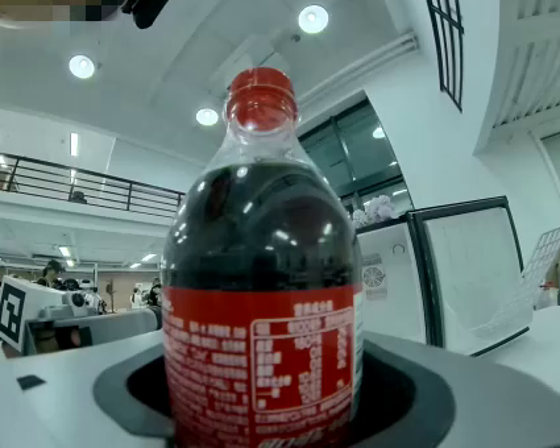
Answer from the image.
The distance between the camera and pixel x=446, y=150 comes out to 2.48 m.
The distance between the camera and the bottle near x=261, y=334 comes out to 0.05 m.
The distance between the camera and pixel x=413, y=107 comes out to 2.80 m.
